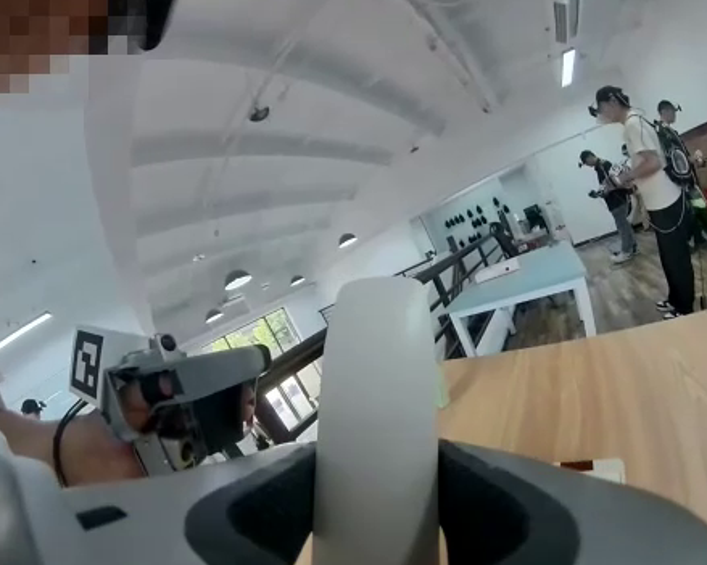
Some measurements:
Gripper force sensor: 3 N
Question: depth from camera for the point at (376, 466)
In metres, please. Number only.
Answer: 0.07

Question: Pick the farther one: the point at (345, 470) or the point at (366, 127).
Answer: point at (366, 127)

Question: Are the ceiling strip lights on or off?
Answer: The strip lights are on.

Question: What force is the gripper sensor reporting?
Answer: 3 N

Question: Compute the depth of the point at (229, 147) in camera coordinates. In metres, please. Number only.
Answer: 3.17

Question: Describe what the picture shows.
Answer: A wide-angle view past a white and black gripper shows a wooden surface, a hand-worn device with a square black-and-white marker, a white table by a dark railing, and several people wearing caps and gear in a white room.

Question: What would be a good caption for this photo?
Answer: A gripper camera's tilted view of a bright white workspace with people standing in the background.

